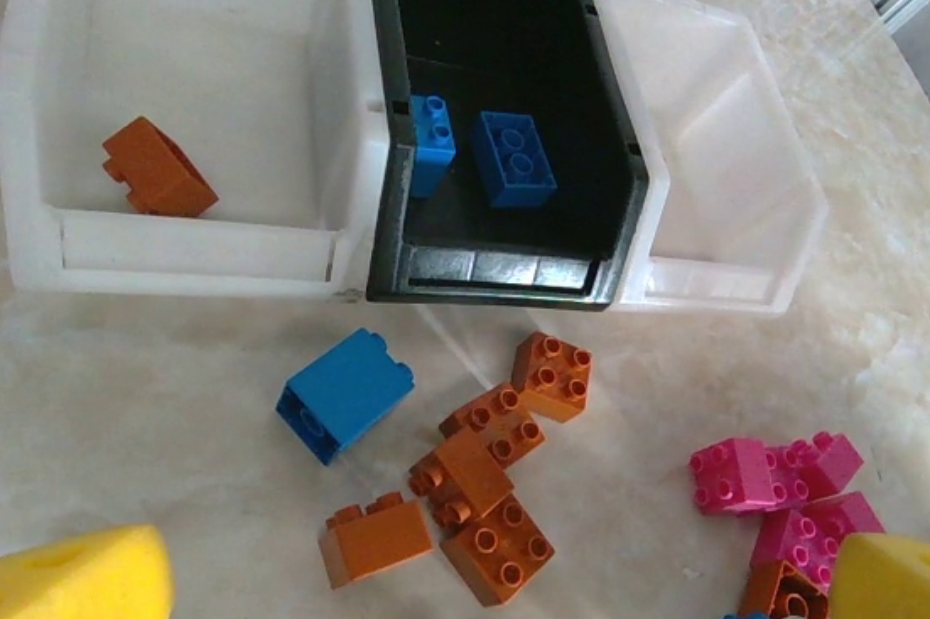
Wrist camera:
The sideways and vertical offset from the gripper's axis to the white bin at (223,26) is 0.140 m to the left and 0.061 m up.
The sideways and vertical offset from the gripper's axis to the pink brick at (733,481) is 0.110 m to the right and 0.133 m down.
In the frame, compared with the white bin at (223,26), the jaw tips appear lower.
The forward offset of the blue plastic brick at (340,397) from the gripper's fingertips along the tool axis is 0.140 m.
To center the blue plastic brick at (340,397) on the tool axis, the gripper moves 0.059 m to the left and 0.061 m down.
